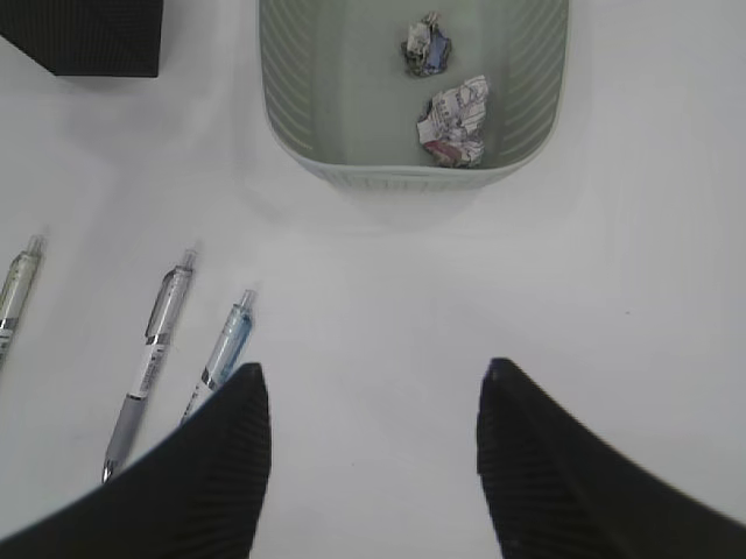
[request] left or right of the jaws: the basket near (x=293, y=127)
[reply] left
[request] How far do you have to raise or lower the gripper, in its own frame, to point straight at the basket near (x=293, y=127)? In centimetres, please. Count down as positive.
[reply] -0.6
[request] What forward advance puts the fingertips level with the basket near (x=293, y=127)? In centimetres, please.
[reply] 22.7
